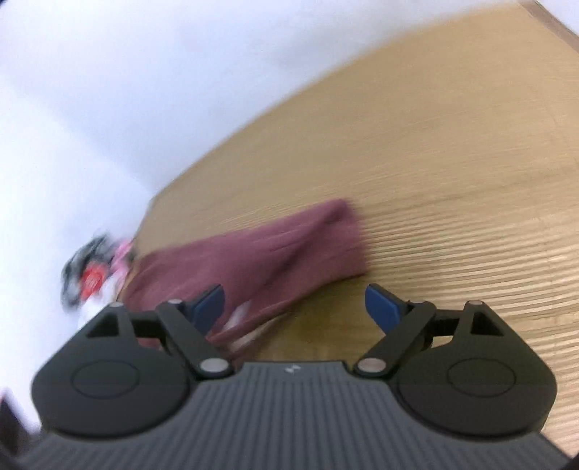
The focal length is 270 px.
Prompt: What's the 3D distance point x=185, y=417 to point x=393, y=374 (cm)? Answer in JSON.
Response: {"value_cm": 5.0}

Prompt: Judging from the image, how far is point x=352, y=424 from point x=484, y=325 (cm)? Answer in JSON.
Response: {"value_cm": 6.6}

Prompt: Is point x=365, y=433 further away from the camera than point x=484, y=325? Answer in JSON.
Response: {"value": false}

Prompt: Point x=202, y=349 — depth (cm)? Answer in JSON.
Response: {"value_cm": 6.8}

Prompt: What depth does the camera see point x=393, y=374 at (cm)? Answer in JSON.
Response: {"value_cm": 6.0}

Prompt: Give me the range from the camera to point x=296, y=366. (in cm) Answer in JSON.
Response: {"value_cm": 6.2}

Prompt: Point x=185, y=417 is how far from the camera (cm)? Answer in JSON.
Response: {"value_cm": 4.4}

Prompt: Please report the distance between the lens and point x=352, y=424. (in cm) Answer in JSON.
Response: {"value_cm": 4.4}

